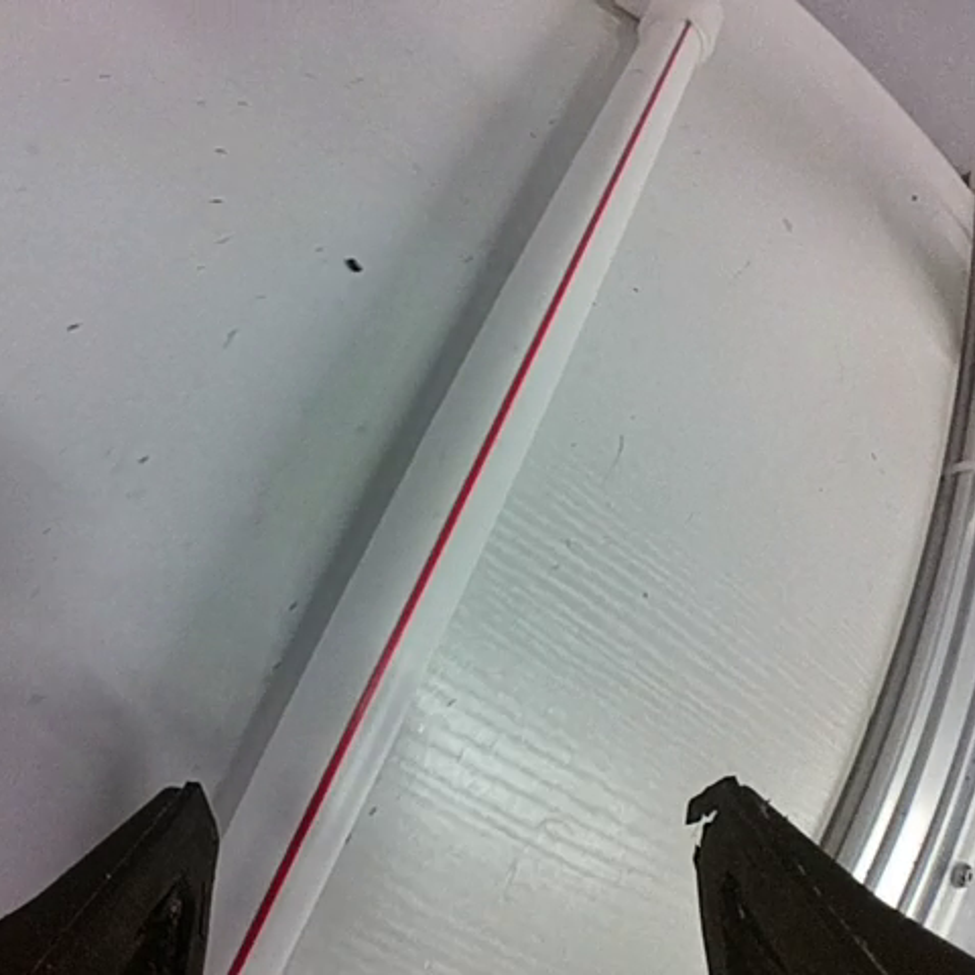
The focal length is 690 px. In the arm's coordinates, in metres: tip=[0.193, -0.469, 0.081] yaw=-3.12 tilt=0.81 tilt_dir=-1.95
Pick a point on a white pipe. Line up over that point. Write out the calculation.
White pipe: at (330, 742)
Going straight down, the gripper lands at: (363, 769)
Gap right in the picture ≈ -0.008 m
Gap up in the picture ≈ 0.007 m
Picture right, in the arm's axes = (cos(yaw), sin(yaw)) = (cos(-3.12), sin(-3.12)) = (-1.000, -0.022)
Picture up, in the arm's axes = (-sin(yaw), cos(yaw)) = (0.022, -1.000)
Move = gap right × picture right + gap up × picture up = -0.008 × (-1.000, -0.022) + 0.007 × (0.022, -1.000) = (0.008, -0.007) m
Target = tip + move = (0.193, -0.469) + (0.008, -0.007) = (0.201, -0.476) m
Distance to move = √(0.008² + (-0.007)²) = 0.011 m
Lined up before moving (within 0.02 m)? 0.011 < 0.02, so yes
